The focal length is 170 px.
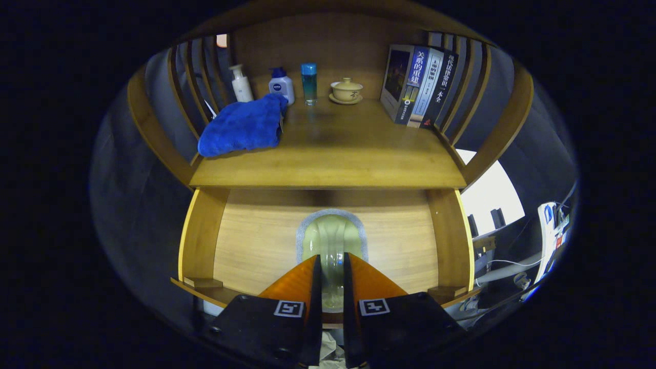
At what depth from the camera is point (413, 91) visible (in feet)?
0.851

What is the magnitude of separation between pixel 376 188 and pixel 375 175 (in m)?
0.026

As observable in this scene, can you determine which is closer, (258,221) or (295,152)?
(295,152)

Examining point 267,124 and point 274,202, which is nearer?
point 267,124

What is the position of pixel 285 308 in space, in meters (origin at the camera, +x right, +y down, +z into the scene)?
(-0.022, 0.062, 0.057)

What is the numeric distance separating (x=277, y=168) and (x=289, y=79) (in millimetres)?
286

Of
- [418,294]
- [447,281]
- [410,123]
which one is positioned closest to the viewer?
[418,294]

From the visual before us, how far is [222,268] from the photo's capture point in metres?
0.271

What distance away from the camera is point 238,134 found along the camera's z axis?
23.7cm

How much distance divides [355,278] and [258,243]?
275mm

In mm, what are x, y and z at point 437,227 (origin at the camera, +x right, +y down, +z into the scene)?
(232, 91, 314)

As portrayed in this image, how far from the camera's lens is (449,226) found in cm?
26.8

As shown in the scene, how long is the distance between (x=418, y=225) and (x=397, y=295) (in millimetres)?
309

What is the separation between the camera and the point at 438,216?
0.310 meters

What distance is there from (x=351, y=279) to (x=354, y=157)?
0.227 metres

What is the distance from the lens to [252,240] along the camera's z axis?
1.018 ft

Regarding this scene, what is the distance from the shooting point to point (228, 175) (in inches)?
9.97

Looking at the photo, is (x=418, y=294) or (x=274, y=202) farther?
(x=274, y=202)

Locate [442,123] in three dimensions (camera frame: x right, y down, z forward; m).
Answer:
(0.252, -0.179, 0.297)

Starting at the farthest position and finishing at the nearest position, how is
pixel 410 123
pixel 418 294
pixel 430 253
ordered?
pixel 410 123 → pixel 430 253 → pixel 418 294

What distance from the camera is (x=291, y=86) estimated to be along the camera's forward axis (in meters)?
0.340

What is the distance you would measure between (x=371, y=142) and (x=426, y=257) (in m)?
0.299

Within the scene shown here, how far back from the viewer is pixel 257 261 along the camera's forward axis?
0.288m
